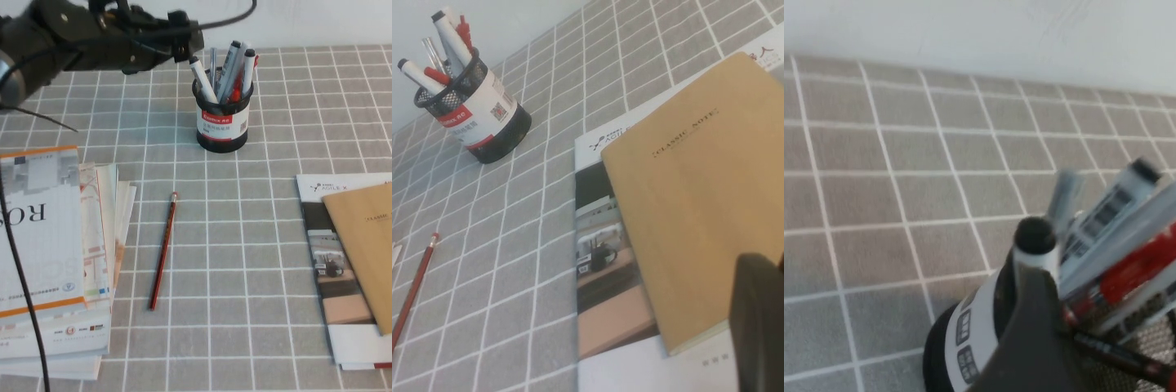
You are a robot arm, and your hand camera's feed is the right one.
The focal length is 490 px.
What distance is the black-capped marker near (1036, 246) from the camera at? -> Depth: 17.7cm.
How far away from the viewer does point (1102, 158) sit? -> It's about 44.6cm away.
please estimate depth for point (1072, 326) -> About 23.6cm from the camera.
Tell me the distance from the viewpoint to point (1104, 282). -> Point (1104, 282) sits about 23.3cm away.
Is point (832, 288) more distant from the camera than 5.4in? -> yep
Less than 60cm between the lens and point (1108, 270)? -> yep
